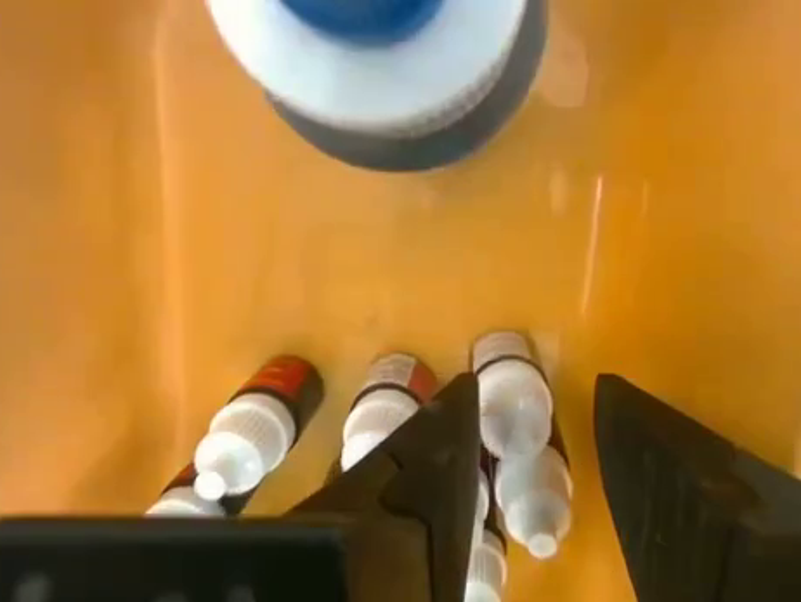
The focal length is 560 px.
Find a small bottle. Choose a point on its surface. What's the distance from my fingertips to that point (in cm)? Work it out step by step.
Where the fingertips would meet: at (526, 407), depth ≈ 10.9 cm
Small bottle: at (259, 424), depth ≈ 12.2 cm
Forward = object depth − fingertip depth = 12.2 − 10.9 = 1.3 cm
Right of the fingertips ≈ -5.7 cm
Down from the fingertips ≈ 0.6 cm
Straight-line distance = √(forward² + right² + down²) = √(1.3² + (-5.7)² + 0.6²) = 5.9 cm
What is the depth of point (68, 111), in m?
0.118
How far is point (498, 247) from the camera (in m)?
0.145
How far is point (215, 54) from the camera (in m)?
0.132
